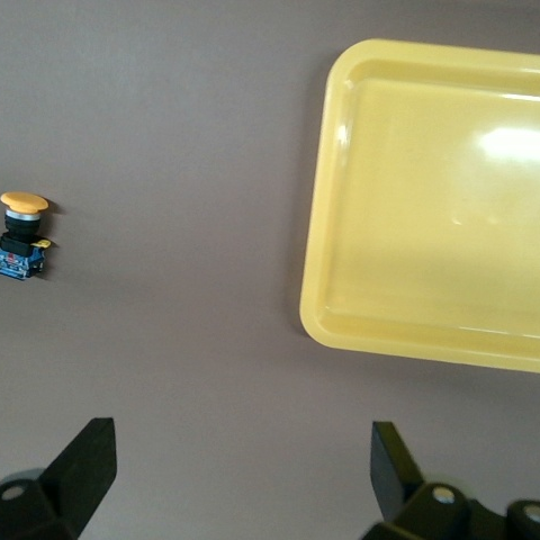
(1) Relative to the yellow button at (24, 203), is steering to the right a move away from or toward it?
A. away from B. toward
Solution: A
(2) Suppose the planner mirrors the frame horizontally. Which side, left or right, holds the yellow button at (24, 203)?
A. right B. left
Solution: A
